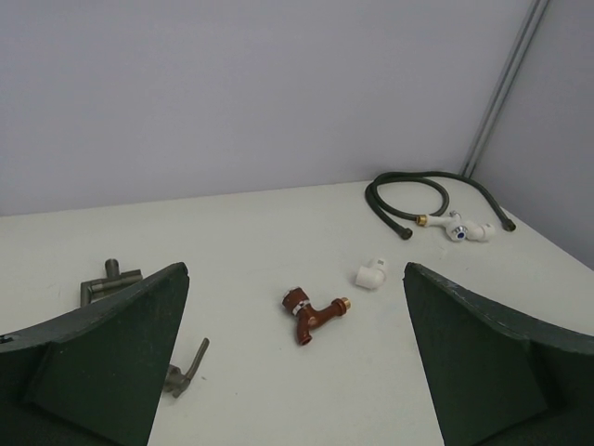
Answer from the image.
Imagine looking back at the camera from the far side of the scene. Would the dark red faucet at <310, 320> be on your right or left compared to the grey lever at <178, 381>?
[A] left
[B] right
A
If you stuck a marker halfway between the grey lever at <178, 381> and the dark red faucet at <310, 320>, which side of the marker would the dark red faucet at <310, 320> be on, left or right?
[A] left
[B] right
B
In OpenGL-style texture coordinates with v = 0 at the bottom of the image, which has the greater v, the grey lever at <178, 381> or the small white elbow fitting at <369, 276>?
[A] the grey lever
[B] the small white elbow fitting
B
